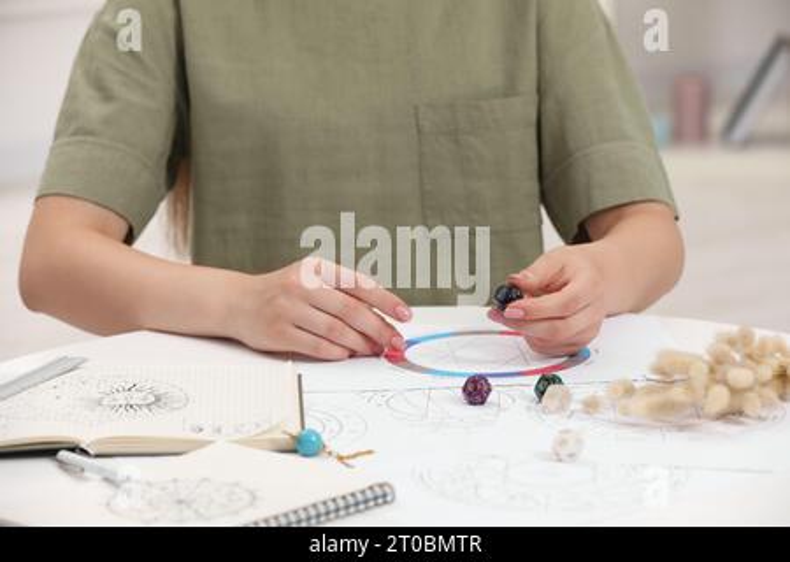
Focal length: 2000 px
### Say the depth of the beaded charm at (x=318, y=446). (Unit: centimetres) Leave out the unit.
150.7

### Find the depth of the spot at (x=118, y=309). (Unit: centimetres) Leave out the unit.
189.3

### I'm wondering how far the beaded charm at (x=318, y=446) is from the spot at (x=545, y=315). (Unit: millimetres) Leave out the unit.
307

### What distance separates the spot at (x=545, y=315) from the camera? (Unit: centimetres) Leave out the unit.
173.1

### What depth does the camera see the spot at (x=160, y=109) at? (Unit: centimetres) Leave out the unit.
207.7

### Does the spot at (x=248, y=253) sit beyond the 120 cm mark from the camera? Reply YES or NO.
YES.

